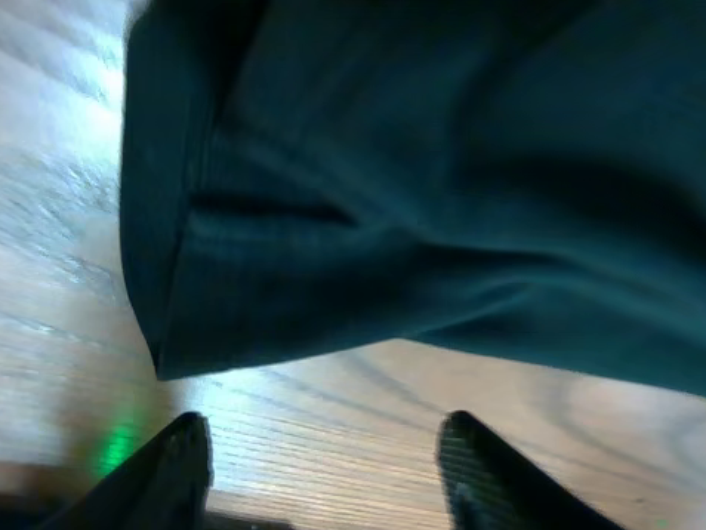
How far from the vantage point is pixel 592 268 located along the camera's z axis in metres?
0.163

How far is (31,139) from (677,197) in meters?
0.184

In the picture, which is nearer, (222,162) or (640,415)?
(222,162)

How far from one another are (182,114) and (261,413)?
0.415ft

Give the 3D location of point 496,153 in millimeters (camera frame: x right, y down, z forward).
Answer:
(39, -31, 134)

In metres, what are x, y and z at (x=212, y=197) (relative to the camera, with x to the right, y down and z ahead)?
(-0.038, -0.018, 0.127)

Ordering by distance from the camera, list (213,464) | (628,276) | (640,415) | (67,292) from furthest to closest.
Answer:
(640,415) → (213,464) → (628,276) → (67,292)

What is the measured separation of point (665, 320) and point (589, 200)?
78 millimetres

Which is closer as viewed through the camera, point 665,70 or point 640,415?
point 665,70

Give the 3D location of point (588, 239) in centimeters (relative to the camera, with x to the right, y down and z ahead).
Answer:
(7.3, -0.8, 15.3)

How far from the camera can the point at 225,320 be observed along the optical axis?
0.501 ft

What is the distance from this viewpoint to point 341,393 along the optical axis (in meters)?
0.193

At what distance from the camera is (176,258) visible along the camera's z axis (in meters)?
0.136

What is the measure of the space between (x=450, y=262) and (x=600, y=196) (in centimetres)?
4.8

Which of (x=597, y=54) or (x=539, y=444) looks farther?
(x=539, y=444)

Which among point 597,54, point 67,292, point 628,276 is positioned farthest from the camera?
point 628,276

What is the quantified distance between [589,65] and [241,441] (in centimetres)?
18.4

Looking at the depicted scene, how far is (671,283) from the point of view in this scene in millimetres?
172

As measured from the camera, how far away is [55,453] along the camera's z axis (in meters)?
0.190

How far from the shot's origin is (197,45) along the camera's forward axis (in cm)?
10.3

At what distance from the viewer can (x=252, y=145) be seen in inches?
4.70

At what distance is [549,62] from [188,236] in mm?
103

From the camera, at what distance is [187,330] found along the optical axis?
0.500 ft
